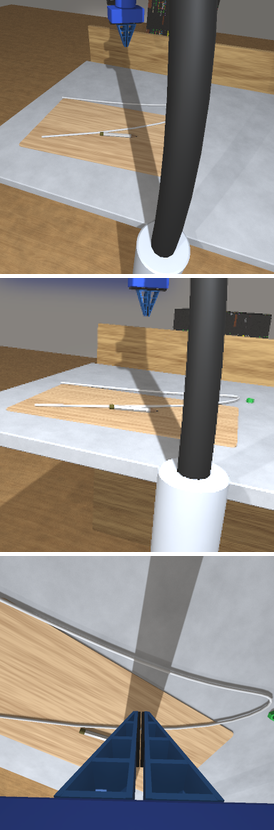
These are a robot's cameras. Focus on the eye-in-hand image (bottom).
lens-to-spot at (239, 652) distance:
27.4 centimetres
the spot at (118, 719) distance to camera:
33.2 centimetres
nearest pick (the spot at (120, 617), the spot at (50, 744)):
The spot at (120, 617)
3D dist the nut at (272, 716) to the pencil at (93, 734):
33.0 centimetres
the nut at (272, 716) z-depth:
31.6 centimetres
